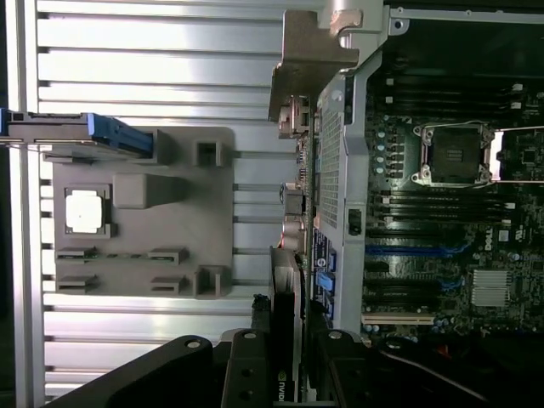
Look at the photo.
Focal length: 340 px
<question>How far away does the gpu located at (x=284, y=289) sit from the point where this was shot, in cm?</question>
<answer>13.9 cm</answer>
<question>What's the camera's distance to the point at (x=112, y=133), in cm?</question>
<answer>27.1 cm</answer>
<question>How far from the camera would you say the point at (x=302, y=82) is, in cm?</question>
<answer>12.5 cm</answer>
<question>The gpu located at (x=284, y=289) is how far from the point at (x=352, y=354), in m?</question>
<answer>0.048 m</answer>
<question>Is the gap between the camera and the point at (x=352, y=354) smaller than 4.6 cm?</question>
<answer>no</answer>
